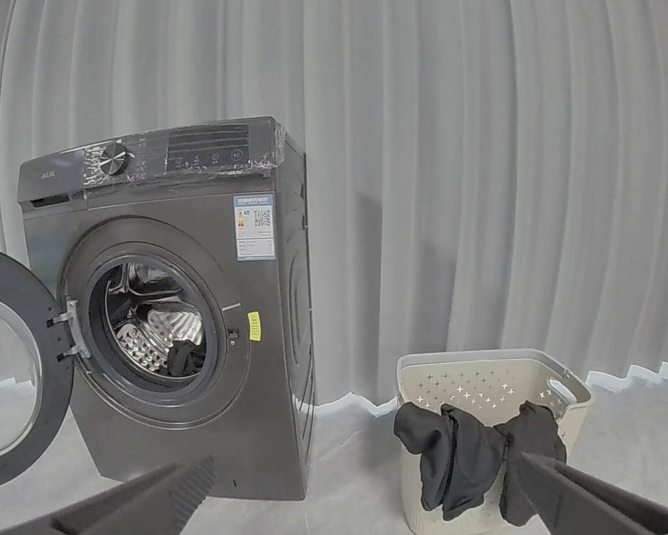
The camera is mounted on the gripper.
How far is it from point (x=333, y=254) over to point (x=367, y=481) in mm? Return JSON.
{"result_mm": 667}
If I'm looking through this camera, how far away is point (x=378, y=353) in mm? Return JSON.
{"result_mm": 1035}
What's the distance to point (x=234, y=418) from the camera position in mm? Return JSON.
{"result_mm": 630}
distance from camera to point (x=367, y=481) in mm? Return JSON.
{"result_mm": 752}
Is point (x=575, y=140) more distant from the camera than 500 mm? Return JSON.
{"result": true}
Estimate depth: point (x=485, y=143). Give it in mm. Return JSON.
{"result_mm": 908}
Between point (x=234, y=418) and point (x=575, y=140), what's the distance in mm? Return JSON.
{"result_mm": 1249}
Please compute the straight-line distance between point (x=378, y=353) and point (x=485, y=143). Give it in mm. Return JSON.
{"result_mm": 751}
